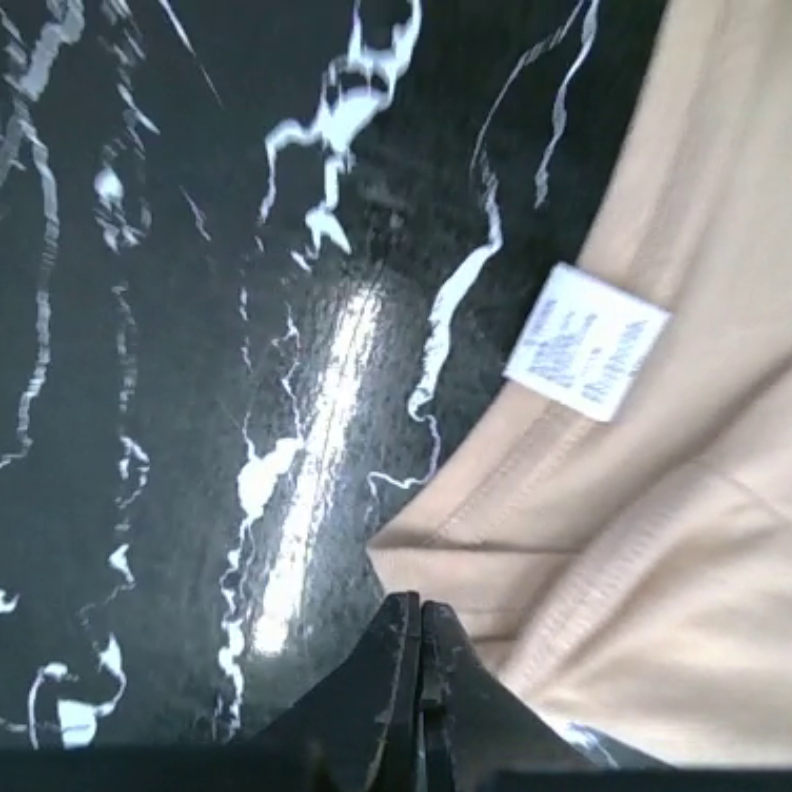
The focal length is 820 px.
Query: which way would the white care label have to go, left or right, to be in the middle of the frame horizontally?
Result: Left.
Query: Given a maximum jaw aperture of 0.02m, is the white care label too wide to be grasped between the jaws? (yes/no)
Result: Yes.
